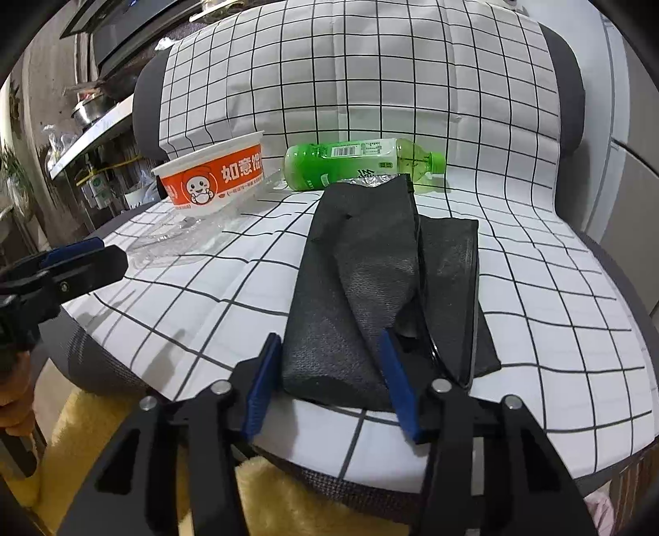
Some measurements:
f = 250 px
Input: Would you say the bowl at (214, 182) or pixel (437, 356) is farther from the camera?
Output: bowl at (214, 182)
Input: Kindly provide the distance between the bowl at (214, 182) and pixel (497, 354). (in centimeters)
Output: 27.0
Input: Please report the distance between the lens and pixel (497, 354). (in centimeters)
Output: 11.3
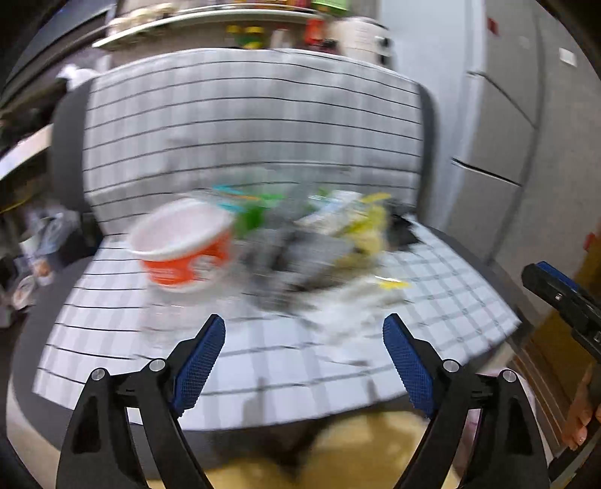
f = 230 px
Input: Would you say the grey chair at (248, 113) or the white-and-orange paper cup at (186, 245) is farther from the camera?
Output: grey chair
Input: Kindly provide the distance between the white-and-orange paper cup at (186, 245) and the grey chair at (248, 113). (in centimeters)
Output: 25.2
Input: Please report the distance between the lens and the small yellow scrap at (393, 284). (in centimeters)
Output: 25.4
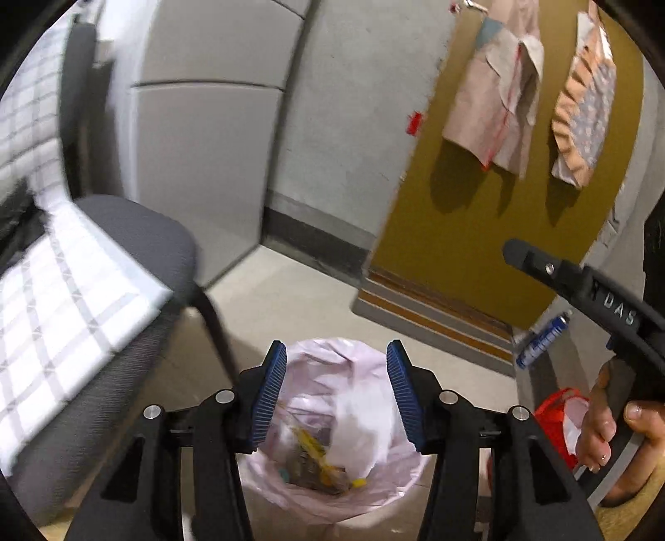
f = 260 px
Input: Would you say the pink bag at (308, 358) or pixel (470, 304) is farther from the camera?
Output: pixel (470, 304)
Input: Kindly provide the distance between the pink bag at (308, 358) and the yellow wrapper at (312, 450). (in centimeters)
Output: 19.3
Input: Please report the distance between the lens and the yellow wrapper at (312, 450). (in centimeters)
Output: 39.7
